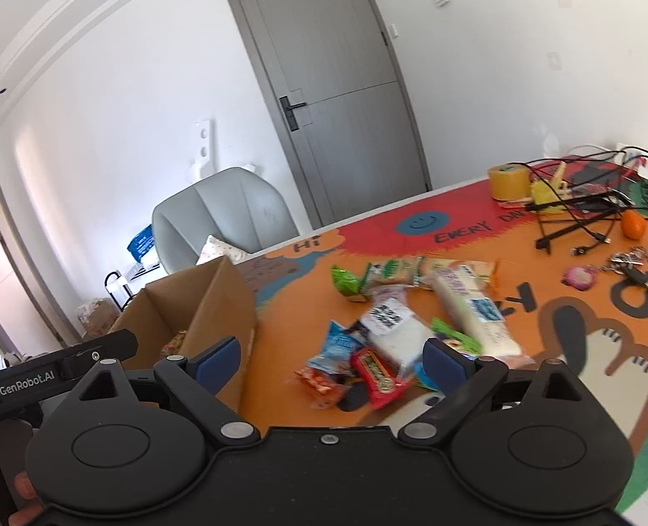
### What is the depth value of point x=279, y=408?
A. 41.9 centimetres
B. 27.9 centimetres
B.

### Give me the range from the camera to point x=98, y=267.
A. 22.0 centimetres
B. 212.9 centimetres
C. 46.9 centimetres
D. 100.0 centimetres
B.

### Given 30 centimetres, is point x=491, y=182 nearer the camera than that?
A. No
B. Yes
A.

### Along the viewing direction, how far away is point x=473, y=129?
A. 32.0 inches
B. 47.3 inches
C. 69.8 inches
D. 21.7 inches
B.

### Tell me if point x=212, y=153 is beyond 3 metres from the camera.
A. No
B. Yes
A.

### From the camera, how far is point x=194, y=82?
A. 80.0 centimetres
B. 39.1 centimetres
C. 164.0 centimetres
C.

